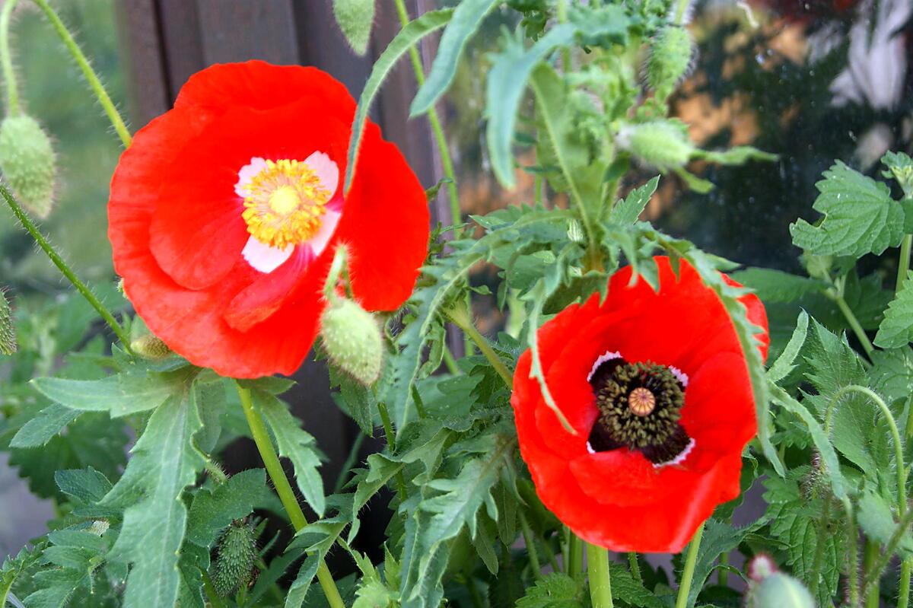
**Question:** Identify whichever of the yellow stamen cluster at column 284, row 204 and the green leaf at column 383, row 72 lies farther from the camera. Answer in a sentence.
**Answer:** That's the yellow stamen cluster.

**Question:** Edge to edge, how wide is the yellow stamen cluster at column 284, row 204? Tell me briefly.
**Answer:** Approximately 0.9 inches.

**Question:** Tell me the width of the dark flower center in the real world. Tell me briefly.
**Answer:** Probably around 1.0 inches.

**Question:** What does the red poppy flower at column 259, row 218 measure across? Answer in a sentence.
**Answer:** My estimate is 2.8 inches.

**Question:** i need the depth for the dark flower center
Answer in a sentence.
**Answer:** Its depth is about 12.0 inches.

